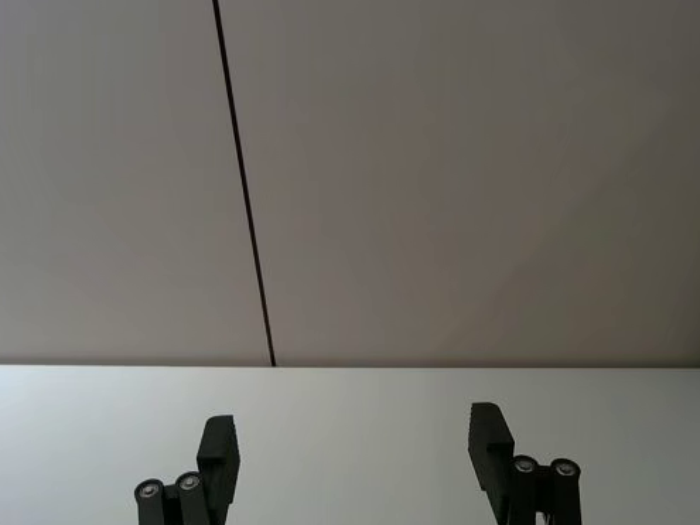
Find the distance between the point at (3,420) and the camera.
52 centimetres from the camera.
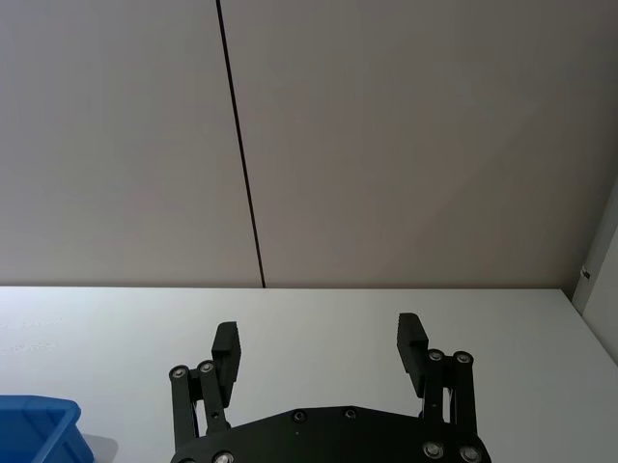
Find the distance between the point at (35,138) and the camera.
49 centimetres from the camera.
